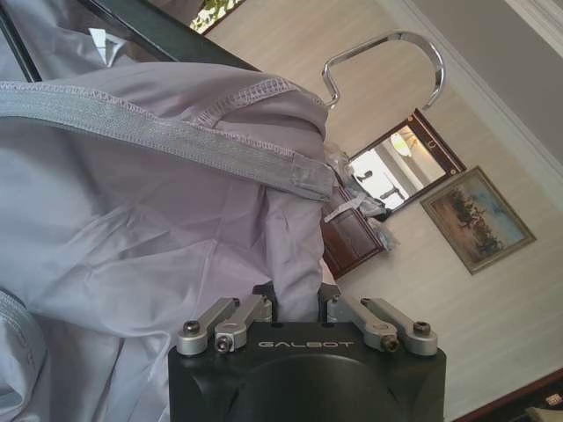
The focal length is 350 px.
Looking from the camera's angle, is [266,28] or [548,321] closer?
[548,321]

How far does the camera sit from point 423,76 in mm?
3421

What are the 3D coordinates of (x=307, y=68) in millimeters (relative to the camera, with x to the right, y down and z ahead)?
(330, -1611, 3802)

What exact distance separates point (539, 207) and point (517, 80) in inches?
44.14

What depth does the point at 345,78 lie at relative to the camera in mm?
3662

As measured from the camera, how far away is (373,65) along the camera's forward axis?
3.584 m

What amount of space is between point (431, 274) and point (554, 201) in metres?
1.214

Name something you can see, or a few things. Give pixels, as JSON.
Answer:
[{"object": "dark hanger", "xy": [158, 31]}, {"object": "shirt", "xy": [158, 219]}]

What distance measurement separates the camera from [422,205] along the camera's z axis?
3.293 metres

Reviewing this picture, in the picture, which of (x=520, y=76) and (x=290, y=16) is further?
(x=290, y=16)

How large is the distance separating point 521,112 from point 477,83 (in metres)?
0.503

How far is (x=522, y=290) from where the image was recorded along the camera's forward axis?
2.981 metres

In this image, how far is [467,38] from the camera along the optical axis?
300.7cm

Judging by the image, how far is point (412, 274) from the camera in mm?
3270

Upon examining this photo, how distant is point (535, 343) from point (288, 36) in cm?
389.3

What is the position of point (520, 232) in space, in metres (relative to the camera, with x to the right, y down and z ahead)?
(2.152, 0.172, 3.022)

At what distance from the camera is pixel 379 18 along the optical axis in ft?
11.844
